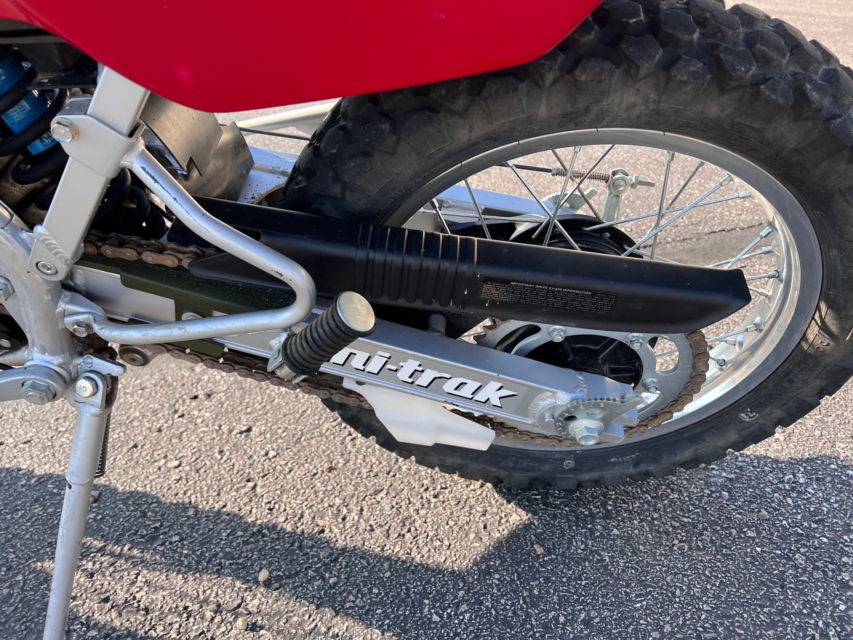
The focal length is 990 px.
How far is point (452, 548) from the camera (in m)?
1.112
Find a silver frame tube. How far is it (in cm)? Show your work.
Pixel: (223, 242)
Endpoints: (67, 297), (311, 309)
Apparent size = √((311 - 67)² + (309 - 297)²) = 244 px
Actual size ≈ 19.6 cm
Depth = focal length × actual size / apparent size = 990 × 19.6 / 244 = 79.5 cm
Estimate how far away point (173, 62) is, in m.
0.694
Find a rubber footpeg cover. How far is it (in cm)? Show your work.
Pixel: (328, 334)
Endpoints: (277, 373), (369, 303)
Apparent size = √((369 - 277)² + (373 - 303)²) = 116 px
Actual size ≈ 9.2 cm
Depth = focal length × actual size / apparent size = 990 × 9.2 / 116 = 78.5 cm
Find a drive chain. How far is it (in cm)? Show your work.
Pixel: (330, 385)
Endpoints: (87, 253), (667, 419)
Apparent size = √((667 - 87)² + (419 - 253)²) = 603 px
Actual size ≈ 59.3 cm
Depth = focal length × actual size / apparent size = 990 × 59.3 / 603 = 97.4 cm
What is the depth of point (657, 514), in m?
1.151
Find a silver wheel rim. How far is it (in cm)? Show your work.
Pixel: (771, 306)
Endpoints: (501, 146), (802, 330)
Apparent size = √((802 - 501)² + (330 - 146)²) = 353 px
Actual size ≈ 34.4 cm
Depth = focal length × actual size / apparent size = 990 × 34.4 / 353 = 96.5 cm
